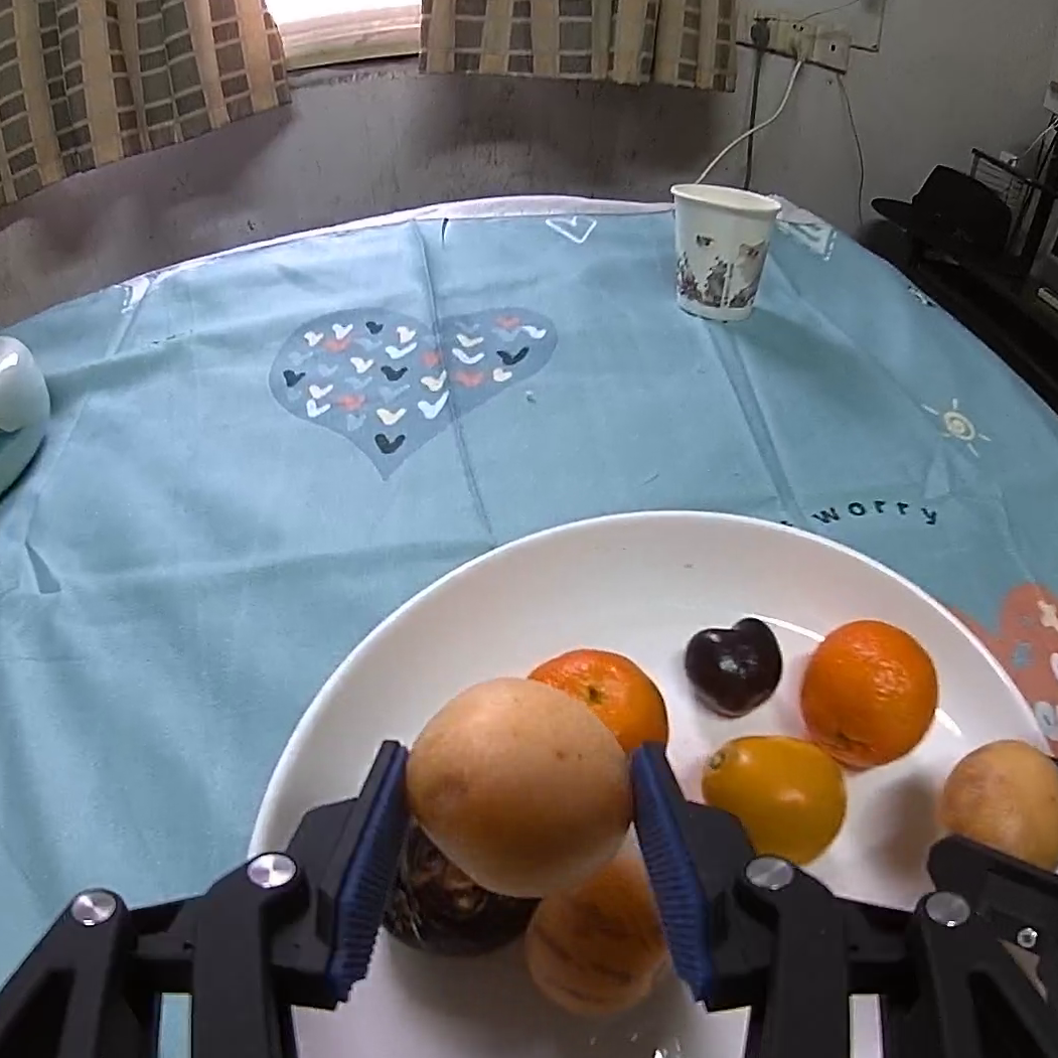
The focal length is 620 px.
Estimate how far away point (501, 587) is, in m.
0.196
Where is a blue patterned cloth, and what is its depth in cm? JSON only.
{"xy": [56, 701], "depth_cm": 19.5}
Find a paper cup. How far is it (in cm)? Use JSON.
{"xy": [722, 228], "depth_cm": 31.5}
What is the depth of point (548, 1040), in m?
0.136
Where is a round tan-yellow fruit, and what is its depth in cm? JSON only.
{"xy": [515, 773], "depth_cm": 10.3}
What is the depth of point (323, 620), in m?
0.224
